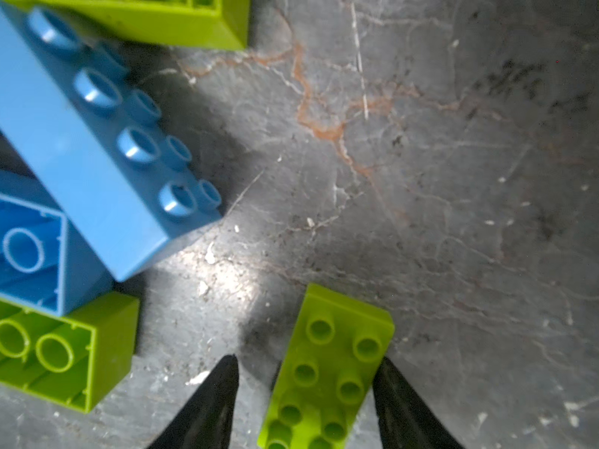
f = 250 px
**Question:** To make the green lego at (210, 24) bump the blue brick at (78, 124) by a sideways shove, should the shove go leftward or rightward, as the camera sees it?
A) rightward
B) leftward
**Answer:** B)

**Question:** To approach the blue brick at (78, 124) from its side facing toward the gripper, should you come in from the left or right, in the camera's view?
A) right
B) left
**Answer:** A)

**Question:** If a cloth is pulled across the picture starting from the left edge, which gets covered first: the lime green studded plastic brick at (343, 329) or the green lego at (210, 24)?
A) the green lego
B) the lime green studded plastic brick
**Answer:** A)

